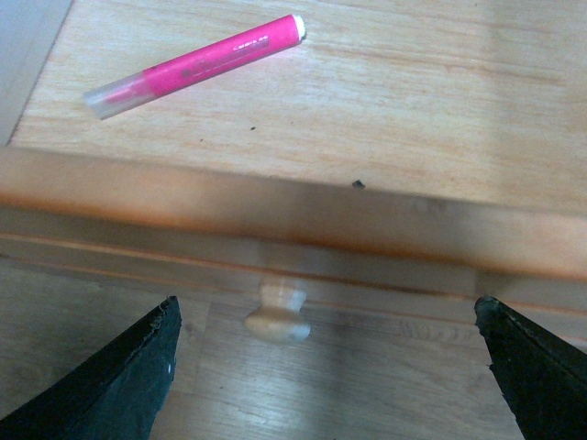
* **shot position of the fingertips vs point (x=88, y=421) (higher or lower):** higher
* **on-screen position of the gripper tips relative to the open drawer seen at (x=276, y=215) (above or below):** below
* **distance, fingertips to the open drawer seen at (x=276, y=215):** 37 millimetres
